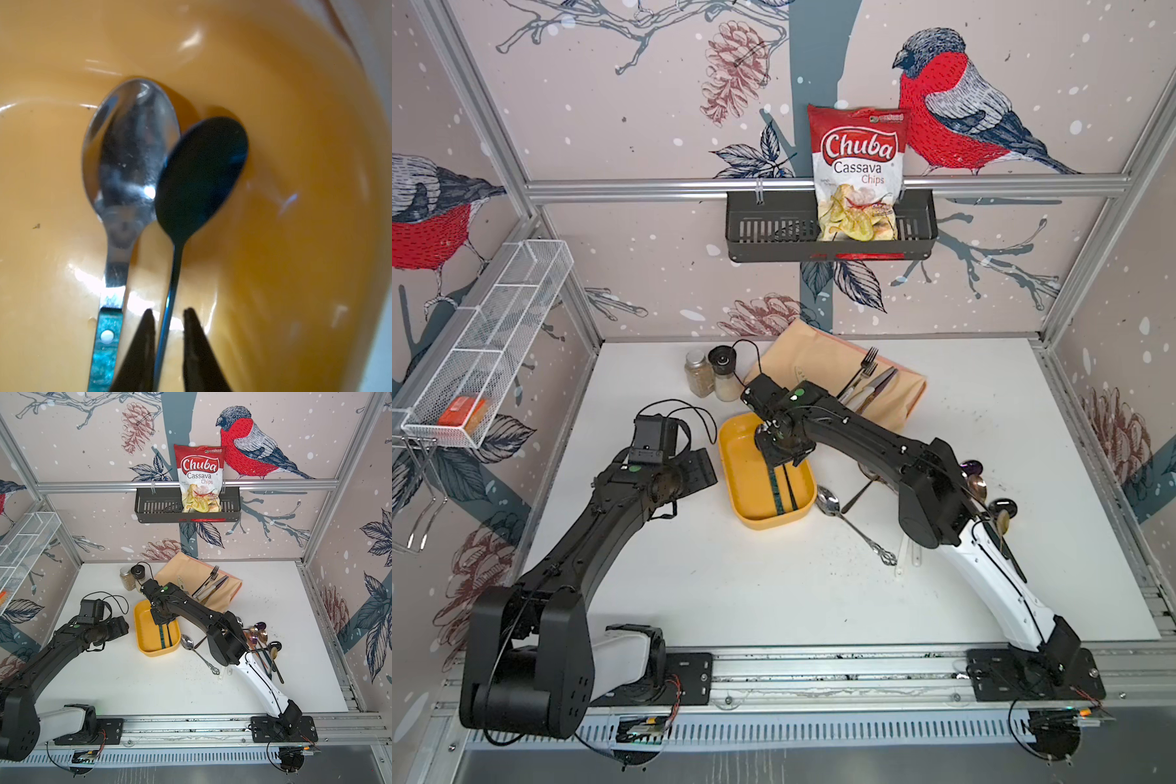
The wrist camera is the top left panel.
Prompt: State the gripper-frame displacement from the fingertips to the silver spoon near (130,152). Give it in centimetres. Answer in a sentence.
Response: The gripper-frame move from the fingertips to the silver spoon near (130,152) is 1.4 cm left, 6.4 cm up and 2.0 cm forward.

